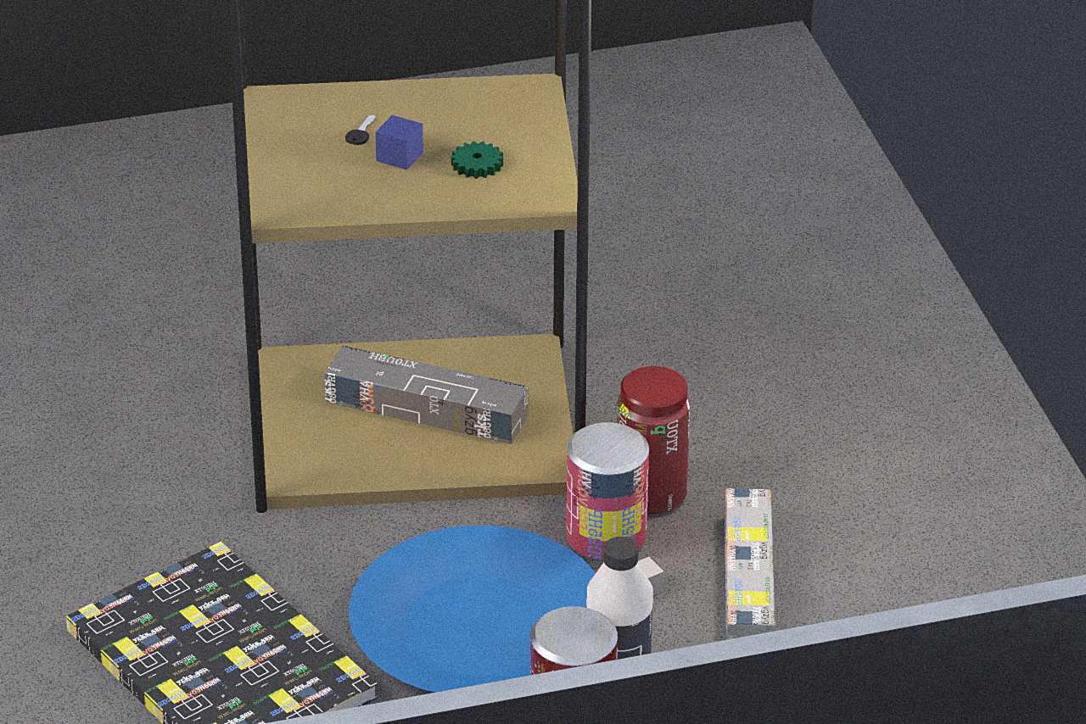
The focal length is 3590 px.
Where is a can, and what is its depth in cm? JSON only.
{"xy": [606, 487], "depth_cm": 322.5}
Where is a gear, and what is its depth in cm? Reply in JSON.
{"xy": [477, 159], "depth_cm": 321.8}
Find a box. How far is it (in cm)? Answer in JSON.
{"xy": [427, 394], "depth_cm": 339.5}
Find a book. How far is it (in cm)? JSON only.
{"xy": [217, 647], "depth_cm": 316.3}
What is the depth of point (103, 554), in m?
3.289
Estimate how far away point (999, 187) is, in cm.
513.6
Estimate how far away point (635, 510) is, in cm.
325.4
